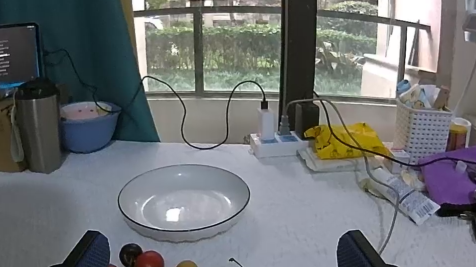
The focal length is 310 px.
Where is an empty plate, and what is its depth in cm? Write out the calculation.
Location: (138, 205)
Opposite edges: (118, 207), (249, 199)
Size in pixels = √((249 - 118)² + (207 - 199)²) = 131 px
Actual size ≈ 17.0 cm
Distance from the camera = focal length × actual size / size in pixels = 310 × 17.0 / 131 = 40.2 cm
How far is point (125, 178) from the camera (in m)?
0.498
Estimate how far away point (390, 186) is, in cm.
38.8
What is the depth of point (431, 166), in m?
0.409
